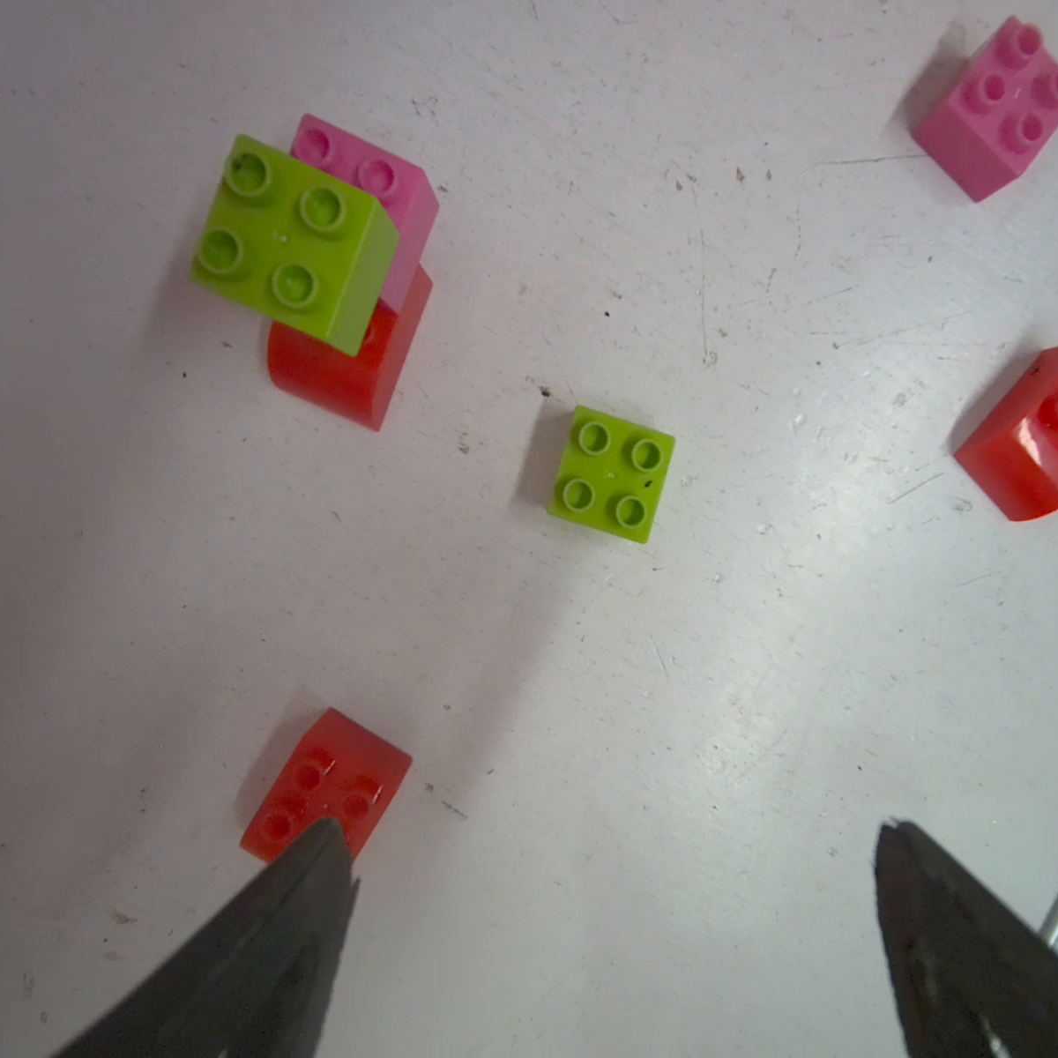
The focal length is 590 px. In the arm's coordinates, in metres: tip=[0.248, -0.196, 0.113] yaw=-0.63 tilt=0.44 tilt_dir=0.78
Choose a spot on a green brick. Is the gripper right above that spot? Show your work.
Green brick: at (300, 236)
Where the gripper would land: (581, 674)
Offset right in the image ≈ -0.062 m
Offset up in the image ≈ 0.107 m
Image right, in the arm's axes = (cos(yaw), sin(yaw)) = (cos(-0.63), sin(-0.63)) = (0.808, -0.589)
Image up, in the arm's axes = (-sin(yaw), cos(yaw)) = (0.589, 0.808)
Move = offset right · image right + offset up · image up = -0.062 · (0.808, -0.589) + 0.107 · (0.589, 0.808) = (0.013, 0.123) m
Goal = tip + move = (0.248, -0.196) + (0.013, 0.123) = (0.261, -0.073) m
Length of the move = √(0.013² + 0.123²) = 0.124 m
Lined up (within 0.02 m)? 0.124 ≥ 0.02, so no
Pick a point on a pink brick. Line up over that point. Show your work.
Pink brick: at (994, 122)
Where the gripper would land: (581, 674)
Offset right in the image ≈ 0.125 m
Offset up in the image ≈ 0.160 m
Image right, in the arm's axes = (cos(yaw), sin(yaw)) = (cos(-0.63), sin(-0.63)) = (0.808, -0.589)
Image up, in the arm's axes = (-sin(yaw), cos(yaw)) = (0.589, 0.808)
Move = offset right · image right + offset up · image up = 0.125 · (0.808, -0.589) + 0.160 · (0.589, 0.808) = (0.195, 0.056) m
Goal = tip + move = (0.248, -0.196) + (0.195, 0.056) = (0.443, -0.140) m
Length of the move = √(0.195² + 0.056²) = 0.203 m
Lined up already (within 0.02 m)? 0.203 ≥ 0.02, so no
